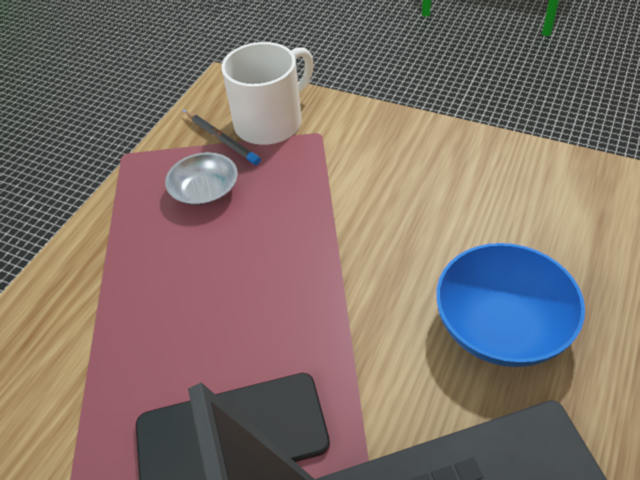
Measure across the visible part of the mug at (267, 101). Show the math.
Physical size ≈ 11.5 cm
Edges: (267, 43), (267, 143)
Size in the image = 143 - 43 = 100 px
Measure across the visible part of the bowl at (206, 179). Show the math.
Physical size ≈ 7.4 cm
Edges: (166, 179), (235, 179)
Size in the image = 235 - 166 = 69 px
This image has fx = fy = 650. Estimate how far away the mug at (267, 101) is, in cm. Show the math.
Depth = focal length · physical size / size in the image = 650 · 11.5 / 100 = 74.8 cm
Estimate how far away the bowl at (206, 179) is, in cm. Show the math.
Depth = focal length · physical size / size in the image = 650 · 7.4 / 69 = 69.7 cm
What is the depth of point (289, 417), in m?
0.53
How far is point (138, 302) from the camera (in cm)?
62.6
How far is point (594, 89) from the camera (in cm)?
181.3
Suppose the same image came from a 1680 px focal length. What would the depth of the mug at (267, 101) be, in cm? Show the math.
Depth = focal length · physical size / size in the image = 1680 · 11.5 / 100 = 193.2 cm
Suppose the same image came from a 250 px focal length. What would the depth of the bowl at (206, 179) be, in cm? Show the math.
Depth = focal length · physical size / size in the image = 250 · 7.4 / 69 = 26.8 cm
